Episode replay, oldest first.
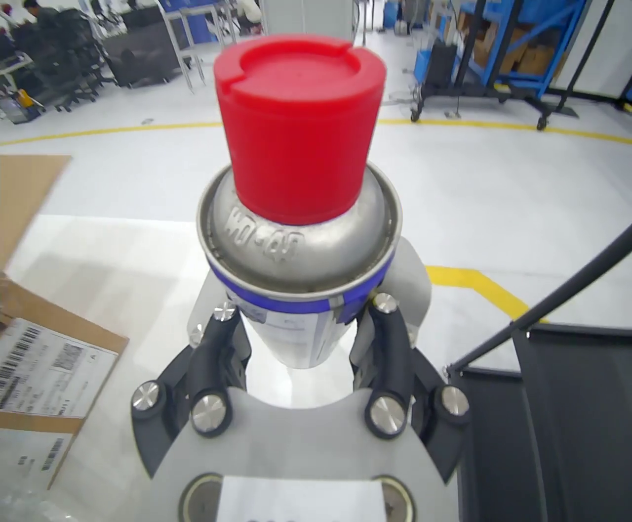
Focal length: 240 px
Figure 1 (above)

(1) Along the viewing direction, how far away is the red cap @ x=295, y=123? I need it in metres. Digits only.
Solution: 0.04
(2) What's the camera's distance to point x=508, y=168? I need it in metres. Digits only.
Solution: 1.39
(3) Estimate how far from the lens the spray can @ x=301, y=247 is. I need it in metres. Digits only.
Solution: 0.06
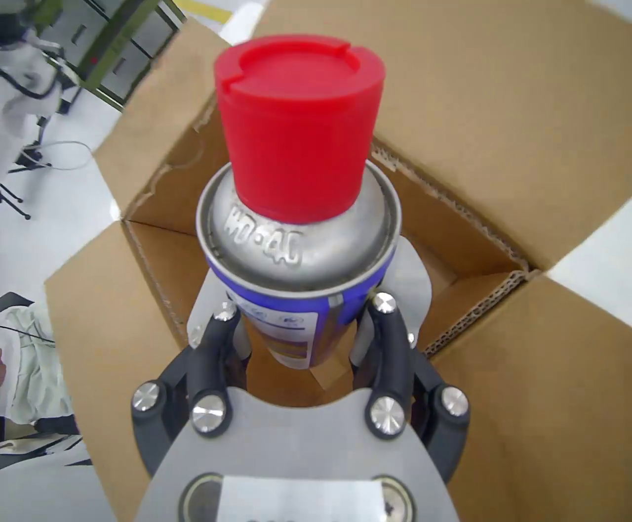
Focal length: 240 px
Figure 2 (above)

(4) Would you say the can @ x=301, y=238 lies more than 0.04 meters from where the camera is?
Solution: Yes.
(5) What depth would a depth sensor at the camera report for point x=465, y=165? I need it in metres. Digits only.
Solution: 0.13
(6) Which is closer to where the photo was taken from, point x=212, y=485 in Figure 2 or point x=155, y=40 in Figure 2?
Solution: point x=212, y=485 in Figure 2
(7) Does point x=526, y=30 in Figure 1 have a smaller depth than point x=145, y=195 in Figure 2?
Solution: No.
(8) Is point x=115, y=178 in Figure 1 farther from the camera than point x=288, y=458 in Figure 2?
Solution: Yes.
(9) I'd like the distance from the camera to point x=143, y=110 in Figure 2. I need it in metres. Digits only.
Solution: 0.27
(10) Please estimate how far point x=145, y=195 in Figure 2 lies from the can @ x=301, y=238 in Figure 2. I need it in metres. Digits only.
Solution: 0.28
